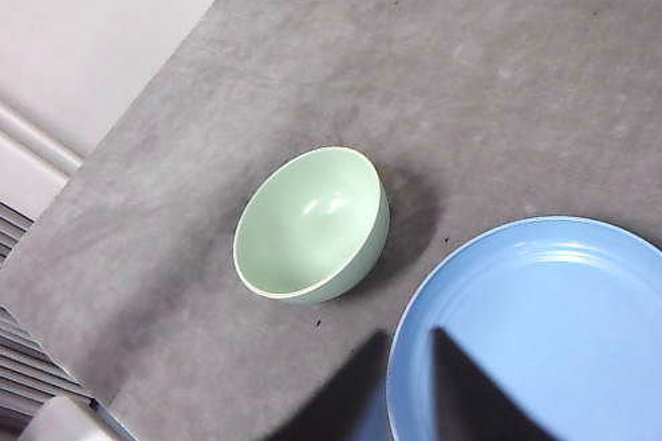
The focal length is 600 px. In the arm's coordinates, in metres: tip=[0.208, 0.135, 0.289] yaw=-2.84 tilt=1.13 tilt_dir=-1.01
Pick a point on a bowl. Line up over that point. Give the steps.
Bowl: pixel (310, 224)
Spot straight below the gripper: below the picture
Error right in the picture ~ -0.222 m
Error up in the picture ~ 0.268 m
Picture right, in the arm's axes = (cos(yaw), sin(yaw)) = (cos(-2.84), sin(-2.84)) = (-0.955, -0.297)
Picture up, in the arm's axes = (-sin(yaw), cos(yaw)) = (0.297, -0.955)
Move = error right * picture right + error up * picture up = -0.222 * (-0.955, -0.297) + 0.268 * (0.297, -0.955) = (0.292, -0.190) m
Target = tip + move = (0.208, 0.135) + (0.292, -0.190) = (0.500, -0.055) m
Length of the move = sqrt(0.292**2 + (-0.190)**2) = 0.348 m
Lined up already (within 0.02 m)? 0.348 >= 0.02, so no
